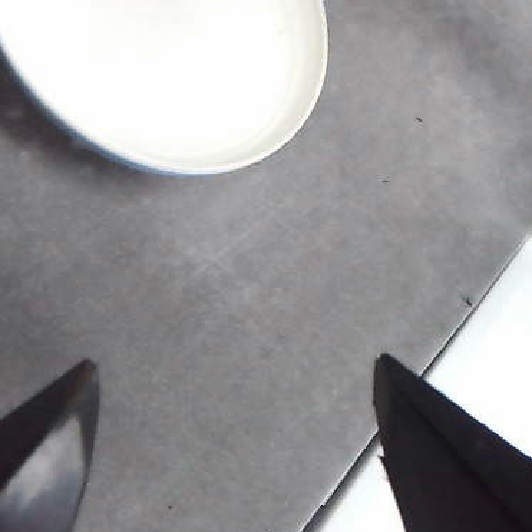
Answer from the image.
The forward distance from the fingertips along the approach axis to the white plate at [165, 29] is 33 cm.
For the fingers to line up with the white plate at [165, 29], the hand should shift 5 cm to the left.
